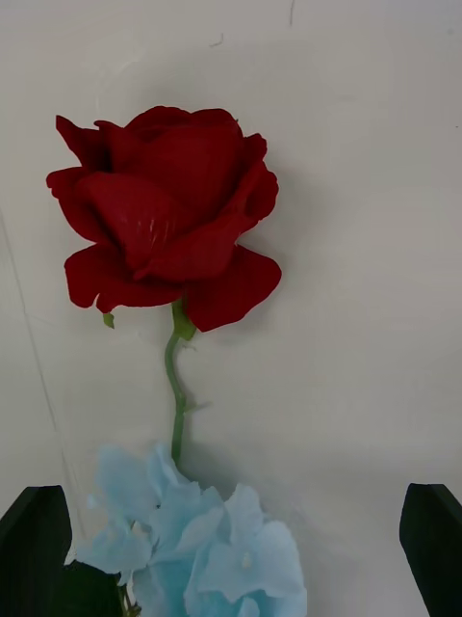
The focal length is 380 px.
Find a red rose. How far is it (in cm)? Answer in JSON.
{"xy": [163, 204], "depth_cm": 12.5}
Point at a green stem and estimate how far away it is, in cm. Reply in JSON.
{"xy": [180, 399], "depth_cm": 21.4}
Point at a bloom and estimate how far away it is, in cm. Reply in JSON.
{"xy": [175, 547], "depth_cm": 16.9}
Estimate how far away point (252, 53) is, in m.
0.168
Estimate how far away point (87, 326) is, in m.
0.218
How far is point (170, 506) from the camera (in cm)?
18.1
